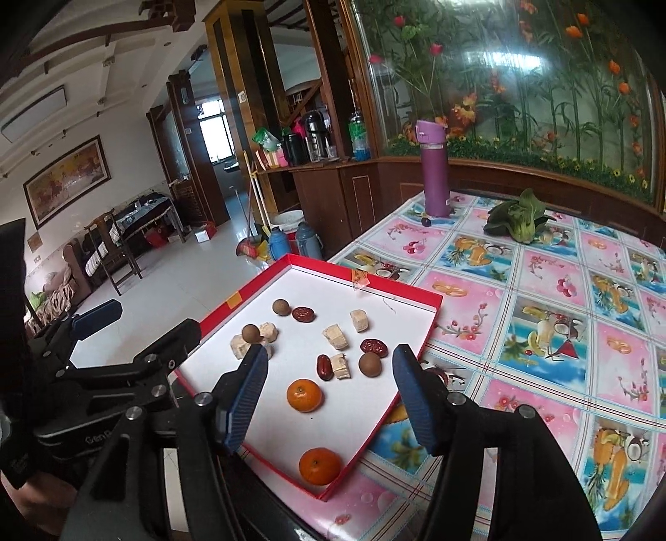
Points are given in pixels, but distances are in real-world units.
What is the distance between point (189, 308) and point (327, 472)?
1.997 meters

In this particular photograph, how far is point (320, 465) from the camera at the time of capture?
0.157 m

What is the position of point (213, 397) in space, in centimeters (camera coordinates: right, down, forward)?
(-3.9, 3.9, 7.4)

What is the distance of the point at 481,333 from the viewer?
26.6 centimetres

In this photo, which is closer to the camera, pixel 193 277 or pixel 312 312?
pixel 312 312

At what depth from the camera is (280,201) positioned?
84.00 inches

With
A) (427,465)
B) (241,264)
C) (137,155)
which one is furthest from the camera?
(137,155)

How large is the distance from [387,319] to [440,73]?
4.489ft

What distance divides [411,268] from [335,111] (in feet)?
4.625

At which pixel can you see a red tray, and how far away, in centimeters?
[400, 288], 32.8 centimeters

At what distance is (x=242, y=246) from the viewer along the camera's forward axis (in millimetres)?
2336

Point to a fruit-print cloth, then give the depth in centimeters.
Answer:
(541, 333), 23.3 centimeters

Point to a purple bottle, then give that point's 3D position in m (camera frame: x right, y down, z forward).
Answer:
(435, 171), at (0.230, -0.240, 0.489)

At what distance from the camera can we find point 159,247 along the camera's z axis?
3389 millimetres

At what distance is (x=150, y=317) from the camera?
1.821m

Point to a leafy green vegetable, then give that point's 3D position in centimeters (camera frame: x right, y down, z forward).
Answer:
(520, 219), at (34.9, -11.4, 36.4)

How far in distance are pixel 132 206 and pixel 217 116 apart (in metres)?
2.820

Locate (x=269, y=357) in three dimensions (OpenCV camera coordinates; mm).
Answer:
(-70, 89, 286)

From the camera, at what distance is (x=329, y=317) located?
0.332 m

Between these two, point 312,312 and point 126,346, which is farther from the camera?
point 126,346

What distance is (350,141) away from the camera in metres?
1.468
